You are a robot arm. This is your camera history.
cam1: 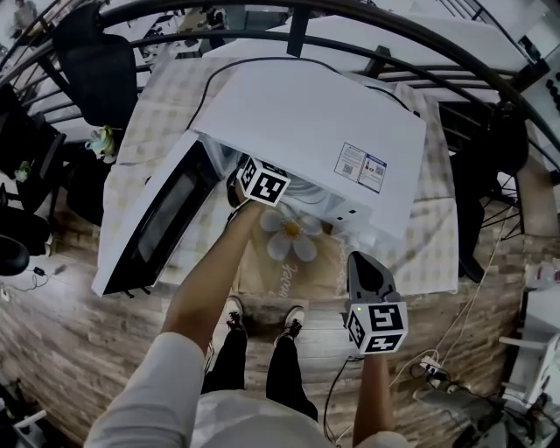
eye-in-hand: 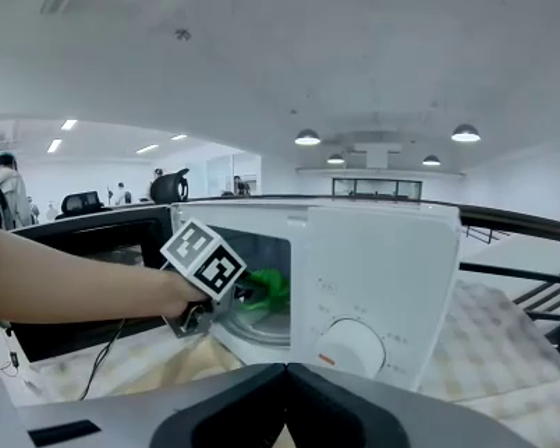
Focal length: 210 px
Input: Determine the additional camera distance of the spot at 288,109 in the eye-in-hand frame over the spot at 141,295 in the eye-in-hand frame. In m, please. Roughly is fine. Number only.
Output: 4.7
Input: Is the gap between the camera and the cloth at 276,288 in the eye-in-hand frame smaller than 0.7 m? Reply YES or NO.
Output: YES
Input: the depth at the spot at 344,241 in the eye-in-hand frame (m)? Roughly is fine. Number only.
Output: 0.1
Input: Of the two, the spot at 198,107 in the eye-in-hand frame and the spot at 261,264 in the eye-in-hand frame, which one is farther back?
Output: spot at 198,107 in the eye-in-hand frame
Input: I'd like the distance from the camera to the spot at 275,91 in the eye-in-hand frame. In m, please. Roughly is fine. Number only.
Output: 4.2
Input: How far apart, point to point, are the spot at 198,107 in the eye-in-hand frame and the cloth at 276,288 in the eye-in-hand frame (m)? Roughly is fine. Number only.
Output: 4.3
